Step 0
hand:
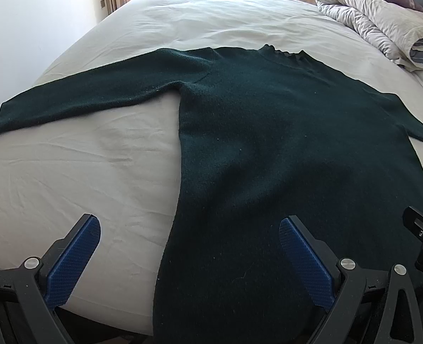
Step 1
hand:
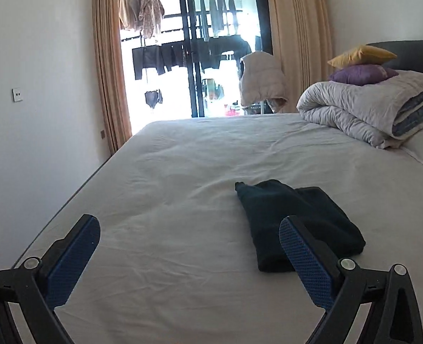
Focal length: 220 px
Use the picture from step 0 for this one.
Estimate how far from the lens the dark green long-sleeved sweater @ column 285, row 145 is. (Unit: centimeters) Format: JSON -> {"result_cm": 28.5}
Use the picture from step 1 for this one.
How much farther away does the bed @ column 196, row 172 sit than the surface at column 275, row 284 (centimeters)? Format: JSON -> {"result_cm": 46.6}
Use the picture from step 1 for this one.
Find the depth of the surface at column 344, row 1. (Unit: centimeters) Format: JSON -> {"result_cm": 174.9}
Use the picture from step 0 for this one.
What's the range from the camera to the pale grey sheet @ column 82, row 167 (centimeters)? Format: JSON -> {"result_cm": 23.8}
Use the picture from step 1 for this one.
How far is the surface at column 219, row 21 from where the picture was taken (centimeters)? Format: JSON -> {"result_cm": 265.2}
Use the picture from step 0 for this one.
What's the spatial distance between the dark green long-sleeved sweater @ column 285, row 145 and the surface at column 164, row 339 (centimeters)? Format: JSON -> {"result_cm": 26.9}
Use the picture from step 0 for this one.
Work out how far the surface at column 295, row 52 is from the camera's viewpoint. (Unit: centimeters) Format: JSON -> {"result_cm": 52.9}
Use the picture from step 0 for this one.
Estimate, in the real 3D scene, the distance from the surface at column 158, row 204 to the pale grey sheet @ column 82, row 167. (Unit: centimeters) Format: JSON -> {"result_cm": 11.0}
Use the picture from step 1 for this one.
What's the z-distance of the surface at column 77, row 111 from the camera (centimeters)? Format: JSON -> {"result_cm": 183.9}
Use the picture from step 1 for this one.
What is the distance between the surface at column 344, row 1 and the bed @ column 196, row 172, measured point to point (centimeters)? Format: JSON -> {"result_cm": 291.6}
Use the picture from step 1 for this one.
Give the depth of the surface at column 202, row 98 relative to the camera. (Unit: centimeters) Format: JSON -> {"result_cm": 310.0}
